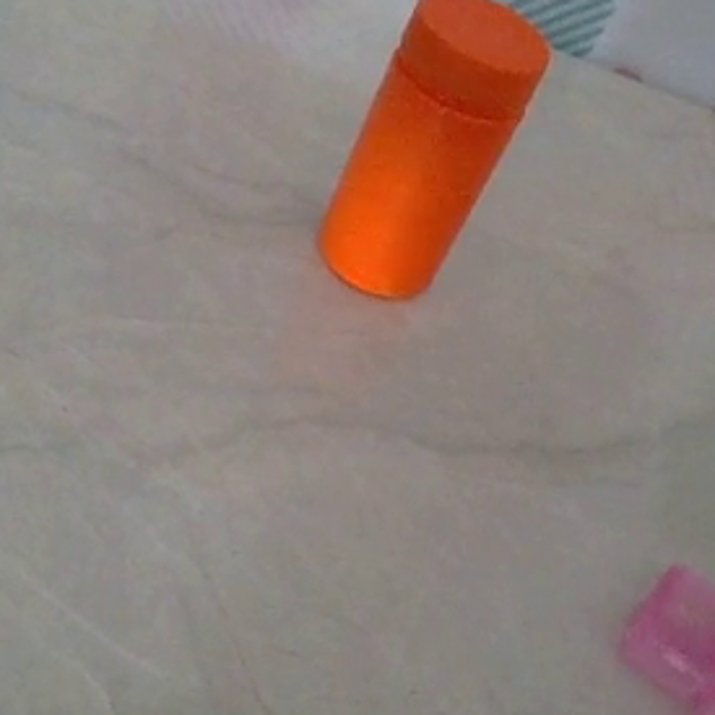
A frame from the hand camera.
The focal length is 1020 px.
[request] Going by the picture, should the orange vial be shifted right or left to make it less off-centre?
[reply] left
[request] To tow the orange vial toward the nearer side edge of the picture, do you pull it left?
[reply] no
